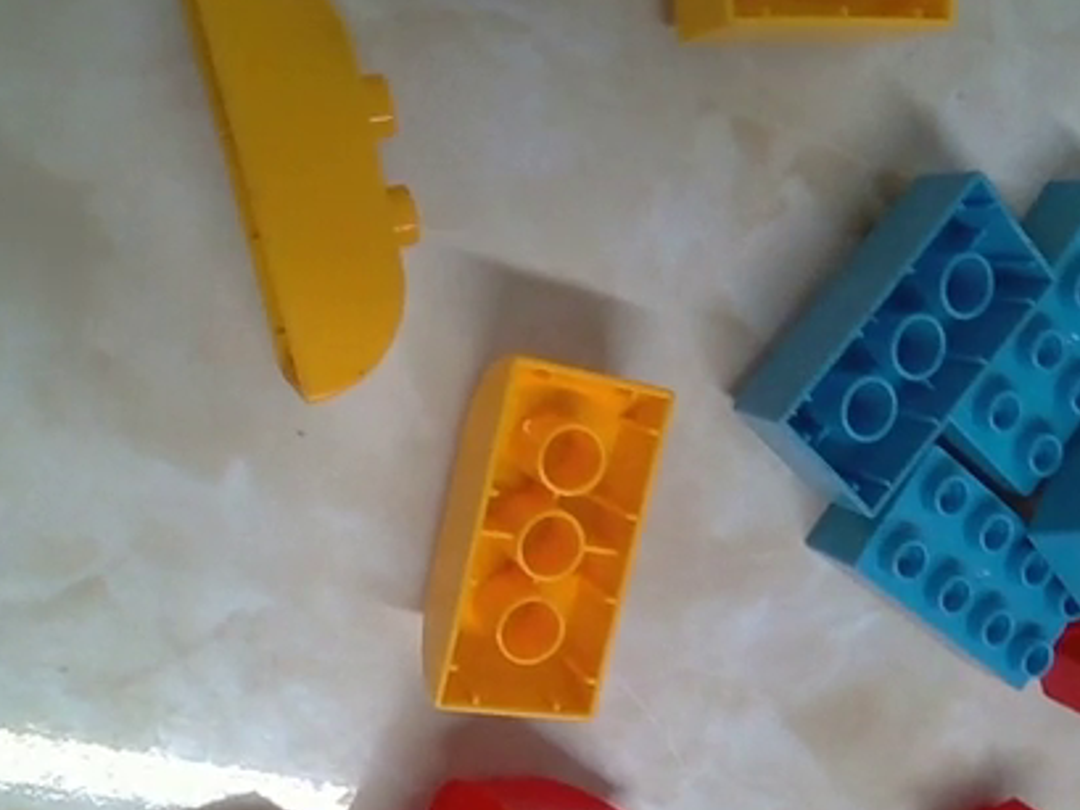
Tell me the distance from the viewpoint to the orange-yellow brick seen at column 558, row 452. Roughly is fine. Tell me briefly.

About 19 cm.

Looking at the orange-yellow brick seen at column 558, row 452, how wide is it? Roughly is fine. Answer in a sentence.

I'd put it at 4 cm.

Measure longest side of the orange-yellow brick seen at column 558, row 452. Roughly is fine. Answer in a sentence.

I make the orange-yellow brick seen at column 558, row 452 about 6 cm.

